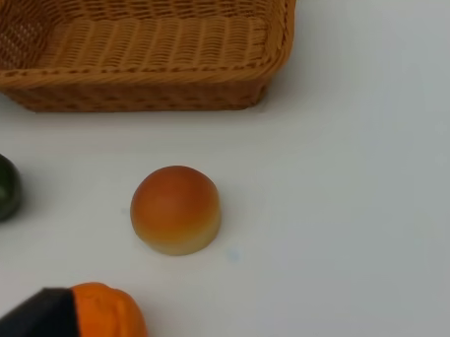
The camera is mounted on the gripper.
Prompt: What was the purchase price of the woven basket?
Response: The price of the basket cannot be determined from the photograph.

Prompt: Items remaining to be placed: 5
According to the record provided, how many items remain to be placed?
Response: 5 items

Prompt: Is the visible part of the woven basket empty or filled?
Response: It is empty.

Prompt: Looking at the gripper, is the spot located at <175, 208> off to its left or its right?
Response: Left.

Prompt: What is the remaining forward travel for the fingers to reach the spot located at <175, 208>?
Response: Approx. 27.7 centimetres.

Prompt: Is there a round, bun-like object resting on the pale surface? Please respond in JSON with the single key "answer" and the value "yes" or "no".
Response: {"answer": "yes"}

